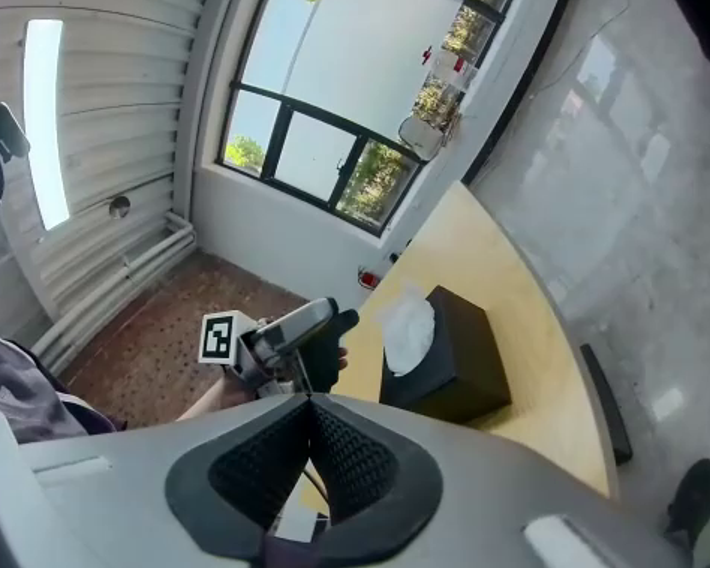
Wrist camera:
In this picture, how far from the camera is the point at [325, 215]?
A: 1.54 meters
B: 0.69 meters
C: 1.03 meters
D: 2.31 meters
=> D
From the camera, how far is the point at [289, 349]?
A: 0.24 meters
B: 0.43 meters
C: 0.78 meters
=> A
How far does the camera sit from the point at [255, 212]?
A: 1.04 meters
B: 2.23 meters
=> B
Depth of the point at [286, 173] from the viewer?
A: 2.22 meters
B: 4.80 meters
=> A
